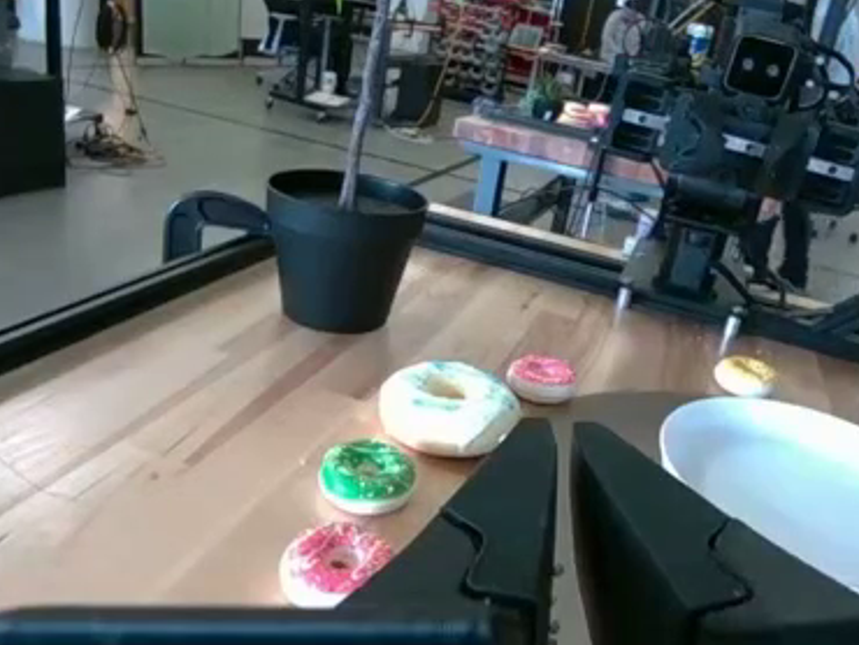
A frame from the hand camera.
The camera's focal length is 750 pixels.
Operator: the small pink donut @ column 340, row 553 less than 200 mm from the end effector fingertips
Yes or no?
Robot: No
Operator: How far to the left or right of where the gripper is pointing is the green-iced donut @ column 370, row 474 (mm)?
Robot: 80 to the left
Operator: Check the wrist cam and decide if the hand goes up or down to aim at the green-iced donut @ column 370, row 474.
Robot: down
